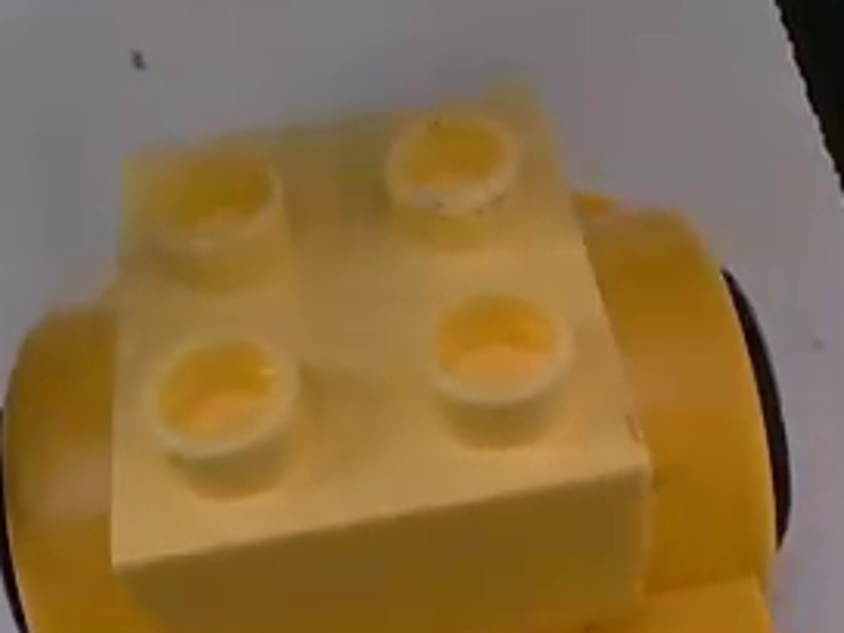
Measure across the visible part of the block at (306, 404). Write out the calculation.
Real size ≈ 3.2 cm
Opposite edges: (113, 437), (618, 353)
Size in the image = √((618 − 113)² + (437 − 353)²) = 512 px
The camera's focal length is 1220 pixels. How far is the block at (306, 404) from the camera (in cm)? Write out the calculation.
Depth = focal length × real size / size in the image = 1220 × 3.2 / 512 = 7.6 cm
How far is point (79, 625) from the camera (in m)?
0.087
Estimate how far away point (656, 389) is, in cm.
8.9
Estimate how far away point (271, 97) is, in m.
0.150
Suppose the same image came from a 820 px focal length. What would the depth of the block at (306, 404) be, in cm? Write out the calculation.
Depth = focal length × real size / size in the image = 820 × 3.2 / 512 = 5.1 cm
